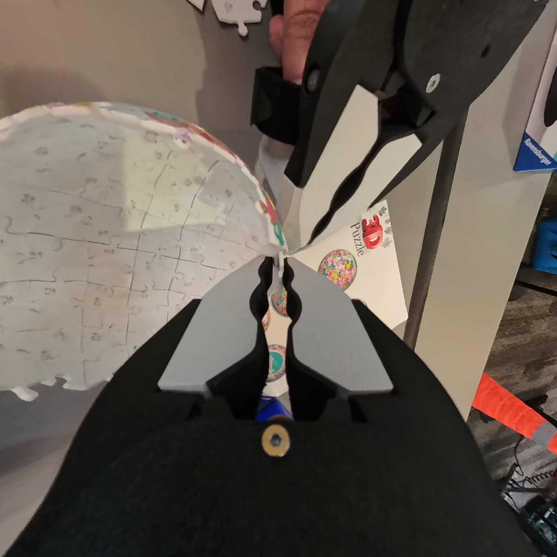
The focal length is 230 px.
Of the spot at x=547, y=490 and the spot at x=381, y=370, the camera is closer to the spot at x=381, y=370.
The real-world distance between the spot at x=547, y=490 and the spot at x=381, y=370 is approximately 500.5 centimetres.
In the depth comparison of the spot at x=550, y=372 and the spot at x=137, y=307, the closer one is the spot at x=137, y=307.
For the spot at x=240, y=220 versus the spot at x=86, y=125, closer to the camera is the spot at x=86, y=125.
